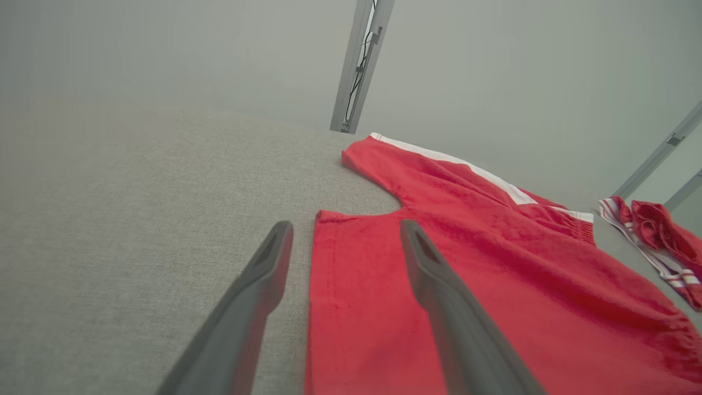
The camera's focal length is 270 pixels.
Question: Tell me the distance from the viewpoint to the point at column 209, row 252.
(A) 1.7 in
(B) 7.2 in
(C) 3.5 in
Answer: B

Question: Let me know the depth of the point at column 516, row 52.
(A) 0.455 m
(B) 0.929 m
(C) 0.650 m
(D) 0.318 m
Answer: C

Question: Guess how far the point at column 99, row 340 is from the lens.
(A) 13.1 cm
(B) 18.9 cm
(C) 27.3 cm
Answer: A

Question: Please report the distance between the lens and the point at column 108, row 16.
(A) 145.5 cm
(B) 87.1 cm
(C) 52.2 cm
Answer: C

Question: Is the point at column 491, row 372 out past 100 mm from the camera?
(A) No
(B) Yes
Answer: A

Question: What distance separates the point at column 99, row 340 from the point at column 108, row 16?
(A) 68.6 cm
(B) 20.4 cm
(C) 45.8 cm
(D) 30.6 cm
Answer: A

